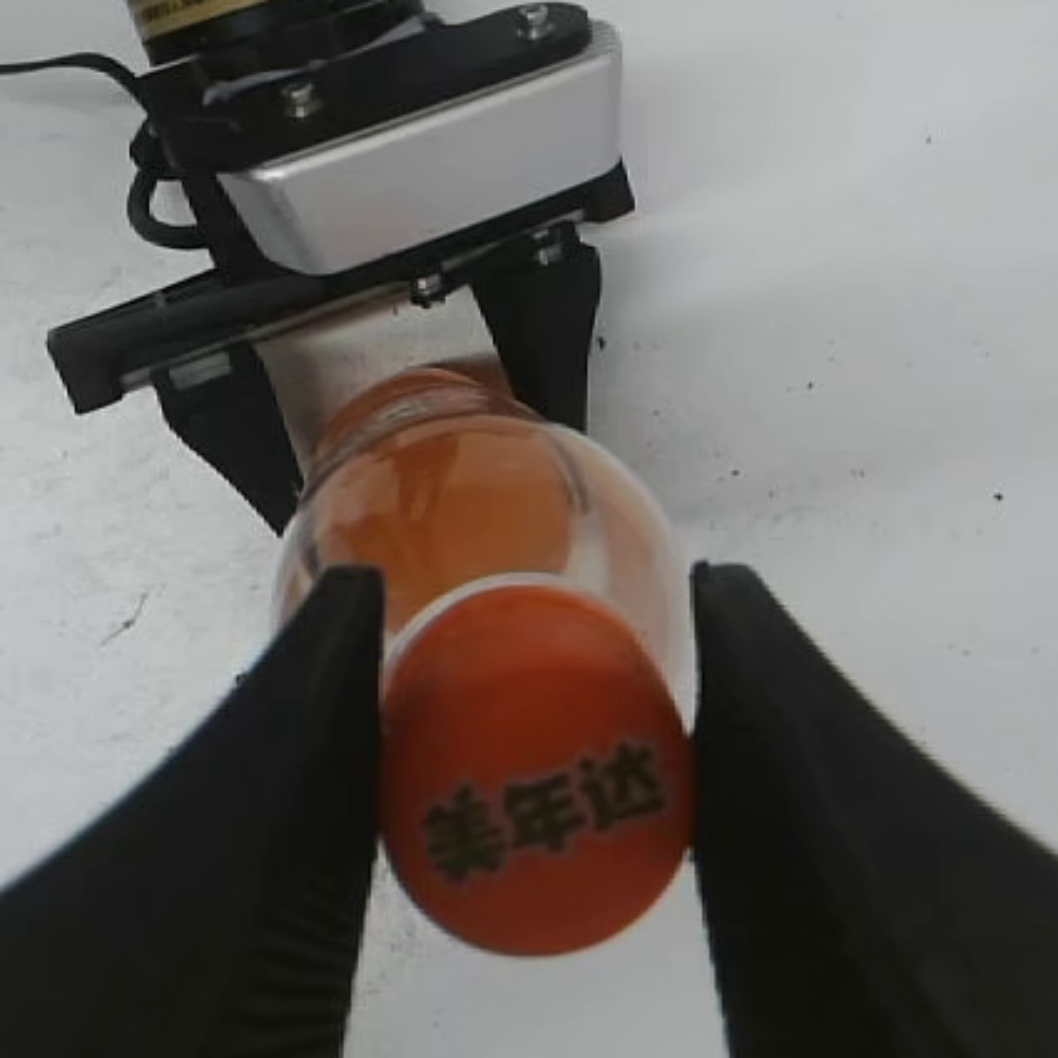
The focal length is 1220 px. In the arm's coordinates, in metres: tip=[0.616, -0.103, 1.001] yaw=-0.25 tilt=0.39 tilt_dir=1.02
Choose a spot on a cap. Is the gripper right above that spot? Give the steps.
Cap: at (536, 772)
Going straight down, the gripper lands at: (542, 670)
Offset right in the picture: about -0.003 m
Offset up in the picture: about -0.006 m
Picture right, in the arm's axes = (cos(yaw), sin(yaw)) = (cos(-0.25), sin(-0.25)) = (0.969, -0.247)
Picture up, in the arm's axes = (-sin(yaw), cos(yaw)) = (0.247, 0.969)
Move = offset right * picture right + offset up * picture up = -0.003 * (0.969, -0.247) + (-0.006) * (0.247, 0.969) = (-0.004, -0.005) m
Goal = tip + move = (0.616, -0.103) + (-0.004, -0.005) = (0.612, -0.108) m
Distance to move = sqrt((-0.004)^2 + (-0.005)^2) = 0.006 m
Lined up (within 0.02 m)? 0.006 < 0.02, so yes
